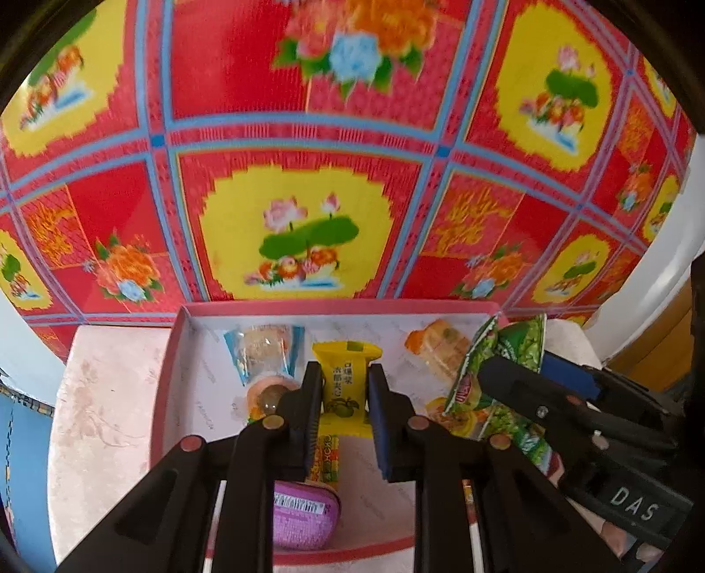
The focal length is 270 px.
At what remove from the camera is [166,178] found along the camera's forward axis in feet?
0.360

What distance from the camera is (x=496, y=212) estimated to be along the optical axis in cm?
15.8

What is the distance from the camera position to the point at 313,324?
0.216 metres

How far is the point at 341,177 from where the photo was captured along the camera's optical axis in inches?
5.15

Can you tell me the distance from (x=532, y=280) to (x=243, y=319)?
0.273m

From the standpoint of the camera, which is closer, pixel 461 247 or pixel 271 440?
pixel 271 440

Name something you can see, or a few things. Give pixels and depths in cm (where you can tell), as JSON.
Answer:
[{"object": "clear blue-edged wrapper", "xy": [264, 352]}, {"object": "pink tray", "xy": [169, 379], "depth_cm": 15.1}, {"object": "orange-striped packet", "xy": [327, 456], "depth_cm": 14.1}, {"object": "purple pack", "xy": [304, 520], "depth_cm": 10.8}, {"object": "round sweet", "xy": [269, 394], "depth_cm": 16.5}, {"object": "red-and-yellow patterned cloth", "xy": [282, 189], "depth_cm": 13.1}]

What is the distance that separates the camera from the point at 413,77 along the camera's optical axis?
3.54 inches

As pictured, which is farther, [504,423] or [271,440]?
[504,423]

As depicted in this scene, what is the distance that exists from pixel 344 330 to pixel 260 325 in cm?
6.9

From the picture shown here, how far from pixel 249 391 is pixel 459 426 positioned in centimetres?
15.1

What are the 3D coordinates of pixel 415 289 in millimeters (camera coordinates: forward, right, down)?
(211, 60, -8)

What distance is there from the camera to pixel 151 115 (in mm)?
81

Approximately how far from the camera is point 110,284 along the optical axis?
0.152 m

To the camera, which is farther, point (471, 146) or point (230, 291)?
point (230, 291)

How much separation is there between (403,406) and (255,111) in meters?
0.138

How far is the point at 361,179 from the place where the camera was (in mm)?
133

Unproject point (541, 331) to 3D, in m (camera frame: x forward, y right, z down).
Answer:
(0.122, 0.114, 0.018)
